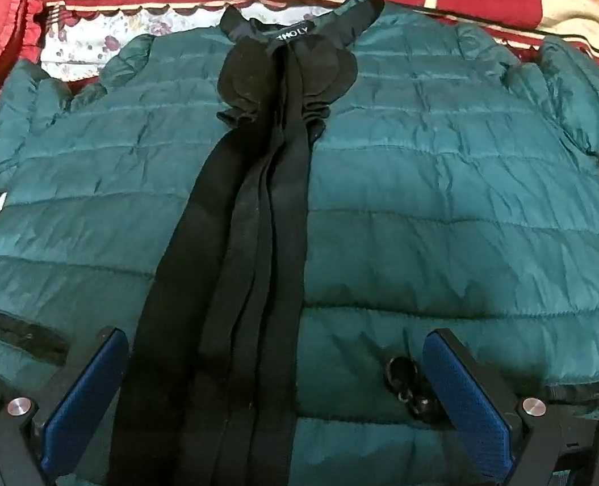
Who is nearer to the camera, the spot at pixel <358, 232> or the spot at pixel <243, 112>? spot at pixel <358, 232>
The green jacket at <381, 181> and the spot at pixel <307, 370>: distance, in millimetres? 99
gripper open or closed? It's open, with the two fingers well apart.
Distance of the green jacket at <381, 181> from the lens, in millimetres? 173
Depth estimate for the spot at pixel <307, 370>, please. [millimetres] 126
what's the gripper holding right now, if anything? nothing between the fingers
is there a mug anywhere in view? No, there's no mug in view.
